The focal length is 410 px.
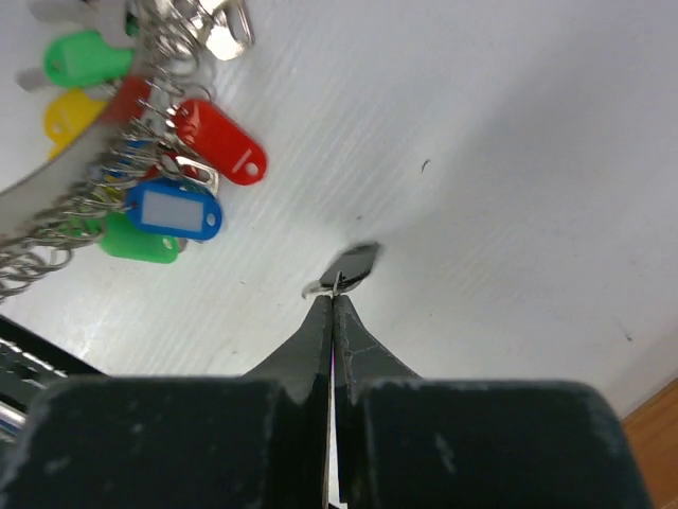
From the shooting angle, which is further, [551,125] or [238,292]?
[238,292]

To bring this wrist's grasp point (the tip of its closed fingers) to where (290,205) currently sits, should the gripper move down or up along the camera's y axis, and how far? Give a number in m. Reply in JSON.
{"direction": "up", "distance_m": 0.042}

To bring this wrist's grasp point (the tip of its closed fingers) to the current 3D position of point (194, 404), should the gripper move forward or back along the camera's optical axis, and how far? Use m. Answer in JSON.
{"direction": "back", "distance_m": 0.117}

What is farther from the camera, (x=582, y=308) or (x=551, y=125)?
(x=582, y=308)

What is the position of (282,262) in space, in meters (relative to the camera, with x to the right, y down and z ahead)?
(-0.029, 0.003, 0.216)

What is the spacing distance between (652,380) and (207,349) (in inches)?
9.88

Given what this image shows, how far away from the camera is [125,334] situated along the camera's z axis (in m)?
0.24

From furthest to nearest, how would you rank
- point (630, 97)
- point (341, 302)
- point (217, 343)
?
point (217, 343) → point (630, 97) → point (341, 302)

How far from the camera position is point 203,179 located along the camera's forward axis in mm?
199

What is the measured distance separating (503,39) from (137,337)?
242 millimetres

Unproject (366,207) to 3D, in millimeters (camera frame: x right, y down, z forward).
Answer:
(13, -24, 202)

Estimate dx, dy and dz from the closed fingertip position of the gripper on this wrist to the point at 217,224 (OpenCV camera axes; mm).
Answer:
(-58, -32, 54)

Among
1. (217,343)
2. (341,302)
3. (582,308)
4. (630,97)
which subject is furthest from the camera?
(217,343)

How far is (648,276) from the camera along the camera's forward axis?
206mm

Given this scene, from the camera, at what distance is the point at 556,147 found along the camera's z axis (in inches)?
7.35

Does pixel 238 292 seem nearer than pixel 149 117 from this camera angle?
No

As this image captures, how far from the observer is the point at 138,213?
170 millimetres

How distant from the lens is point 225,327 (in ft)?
0.76

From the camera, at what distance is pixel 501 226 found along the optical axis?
201 mm

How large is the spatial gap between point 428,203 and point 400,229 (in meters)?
0.02

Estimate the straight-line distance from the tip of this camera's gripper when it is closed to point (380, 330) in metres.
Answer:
0.08

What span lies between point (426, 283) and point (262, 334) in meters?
0.10

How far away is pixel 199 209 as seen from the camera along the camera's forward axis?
0.19 metres

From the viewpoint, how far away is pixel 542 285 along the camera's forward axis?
0.21 meters

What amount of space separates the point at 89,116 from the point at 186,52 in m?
0.06

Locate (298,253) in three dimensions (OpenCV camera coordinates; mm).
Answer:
(-21, -1, 213)

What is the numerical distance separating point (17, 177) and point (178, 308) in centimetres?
10.3
